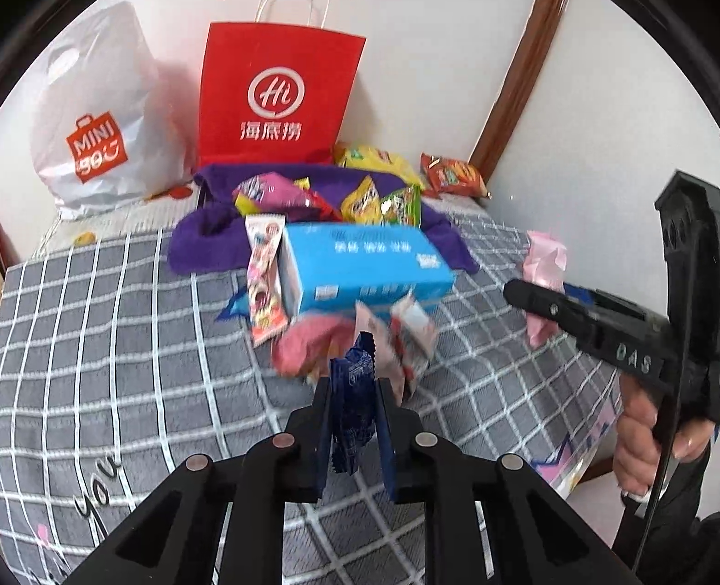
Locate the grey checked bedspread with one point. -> column 126, row 340
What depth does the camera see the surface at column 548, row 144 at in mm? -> About 516 mm
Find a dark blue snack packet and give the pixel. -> column 352, row 408
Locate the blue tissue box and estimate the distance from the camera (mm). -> column 362, row 266, 238 mm
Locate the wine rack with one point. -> Wine rack not visible
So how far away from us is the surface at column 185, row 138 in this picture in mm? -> About 341 mm
